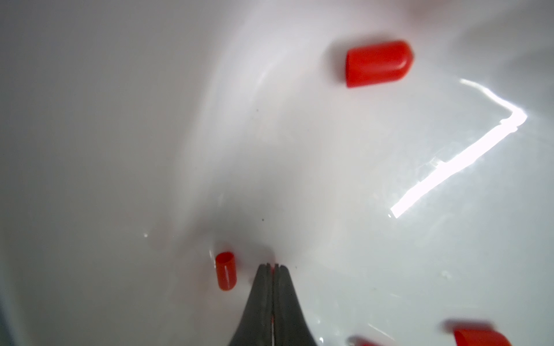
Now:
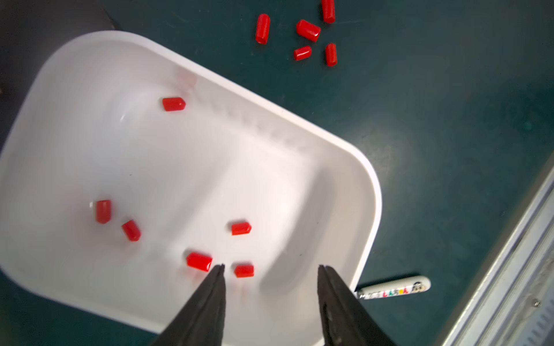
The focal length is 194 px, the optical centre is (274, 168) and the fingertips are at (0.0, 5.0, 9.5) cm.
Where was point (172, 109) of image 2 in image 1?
[369, 80]
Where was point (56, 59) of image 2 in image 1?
out of view
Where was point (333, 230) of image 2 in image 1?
out of view
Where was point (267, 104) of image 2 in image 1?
out of view
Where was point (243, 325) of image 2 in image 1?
out of view
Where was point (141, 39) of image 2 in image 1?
out of view
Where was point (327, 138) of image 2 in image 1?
out of view
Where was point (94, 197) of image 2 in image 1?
[212, 246]
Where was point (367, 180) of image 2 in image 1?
out of view
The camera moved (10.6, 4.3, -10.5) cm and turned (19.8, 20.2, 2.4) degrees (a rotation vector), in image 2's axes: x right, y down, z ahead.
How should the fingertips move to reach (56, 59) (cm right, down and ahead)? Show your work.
Same point in image 1: out of view, so can't triangulate
Depth by eye ≈ 11.9 cm
Right of the camera ≈ -13.4 cm
Down from the camera ≈ -6.3 cm
Offset = (right, down, depth) − fingertips = (-13.4, -6.3, 11.9) − (0.0, 5.0, 9.5) = (-13.4, -11.3, 2.4) cm
Is that point where the fingertips would close? no
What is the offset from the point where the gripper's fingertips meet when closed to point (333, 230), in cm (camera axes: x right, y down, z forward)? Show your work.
Same point in image 1: out of view, so can't triangulate
Depth by eye ≈ 19.9 cm
Right of the camera ≈ 6.0 cm
Down from the camera ≈ 6.0 cm
Offset = (right, down, depth) − fingertips = (6.0, 6.0, 19.9) − (0.0, 5.0, 9.5) = (6.0, 1.0, 10.4) cm
Is that point where the fingertips would close? no
